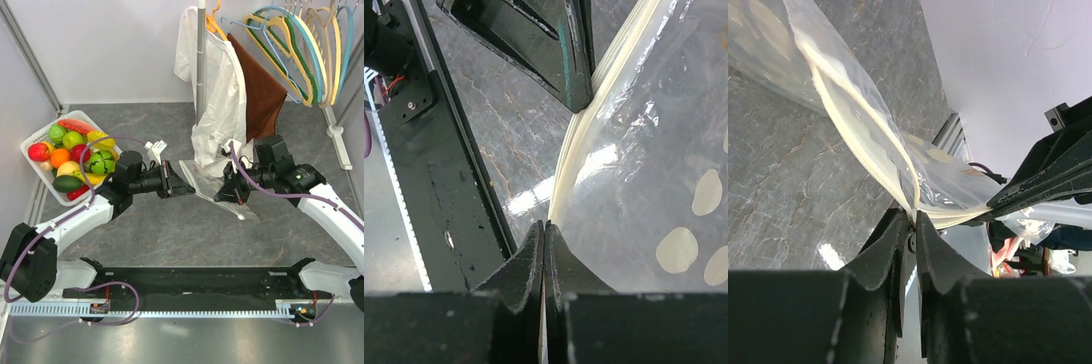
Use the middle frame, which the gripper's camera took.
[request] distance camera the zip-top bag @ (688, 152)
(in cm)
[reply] 20.6 centimetres
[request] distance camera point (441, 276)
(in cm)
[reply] 42.9 centimetres
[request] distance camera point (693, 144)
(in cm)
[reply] 20.5 centimetres
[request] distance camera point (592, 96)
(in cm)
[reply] 16.6 centimetres
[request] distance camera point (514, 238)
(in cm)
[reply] 39.7 centimetres
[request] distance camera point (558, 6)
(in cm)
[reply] 15.0 centimetres
